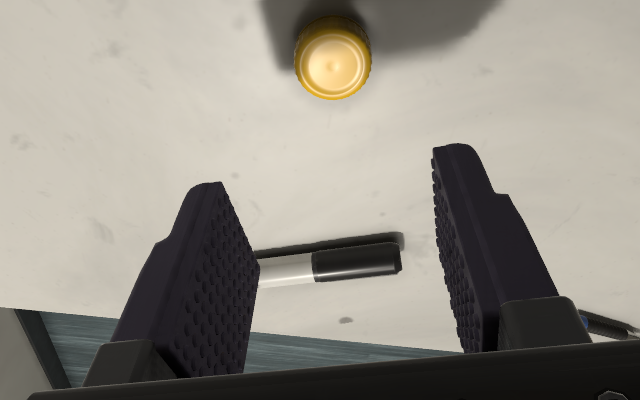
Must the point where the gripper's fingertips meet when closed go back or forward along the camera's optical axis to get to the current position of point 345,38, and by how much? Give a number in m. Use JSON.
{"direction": "forward", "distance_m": 0.036}

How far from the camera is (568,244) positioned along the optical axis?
254 mm

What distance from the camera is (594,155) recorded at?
0.21 m

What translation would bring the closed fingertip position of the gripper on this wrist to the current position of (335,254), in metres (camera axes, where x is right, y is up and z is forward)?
(0.004, -0.026, 0.118)

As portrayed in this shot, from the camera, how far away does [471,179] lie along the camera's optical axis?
10.1 cm

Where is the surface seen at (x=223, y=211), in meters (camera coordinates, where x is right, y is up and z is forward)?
(-0.026, -0.003, 0.122)

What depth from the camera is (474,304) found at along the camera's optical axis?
0.271 ft

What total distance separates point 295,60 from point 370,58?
2.9 centimetres

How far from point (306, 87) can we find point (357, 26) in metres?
0.03

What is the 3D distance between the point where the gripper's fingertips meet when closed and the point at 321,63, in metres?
0.07

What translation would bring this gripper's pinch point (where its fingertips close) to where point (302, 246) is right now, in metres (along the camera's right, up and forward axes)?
(-0.015, -0.023, 0.128)

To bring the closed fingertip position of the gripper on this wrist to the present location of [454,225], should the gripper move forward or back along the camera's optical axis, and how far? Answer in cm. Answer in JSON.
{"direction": "back", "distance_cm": 3.7}

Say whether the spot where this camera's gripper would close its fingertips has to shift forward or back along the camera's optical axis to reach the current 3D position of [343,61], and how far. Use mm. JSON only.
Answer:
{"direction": "forward", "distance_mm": 42}

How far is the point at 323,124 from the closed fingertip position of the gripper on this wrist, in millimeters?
85

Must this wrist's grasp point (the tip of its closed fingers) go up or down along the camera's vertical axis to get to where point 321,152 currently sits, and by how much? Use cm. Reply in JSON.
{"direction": "up", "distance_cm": 2.7}

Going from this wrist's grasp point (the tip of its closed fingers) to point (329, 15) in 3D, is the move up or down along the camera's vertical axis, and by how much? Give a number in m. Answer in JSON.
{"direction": "up", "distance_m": 0.076}

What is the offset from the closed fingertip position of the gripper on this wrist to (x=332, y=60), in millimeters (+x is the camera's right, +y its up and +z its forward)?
(0, 59, 42)

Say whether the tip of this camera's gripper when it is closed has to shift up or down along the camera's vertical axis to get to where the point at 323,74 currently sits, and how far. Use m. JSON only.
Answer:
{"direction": "up", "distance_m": 0.054}

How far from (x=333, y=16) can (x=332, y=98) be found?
31mm

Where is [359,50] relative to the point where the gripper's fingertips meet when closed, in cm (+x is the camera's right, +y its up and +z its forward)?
(1.0, 6.1, 3.9)
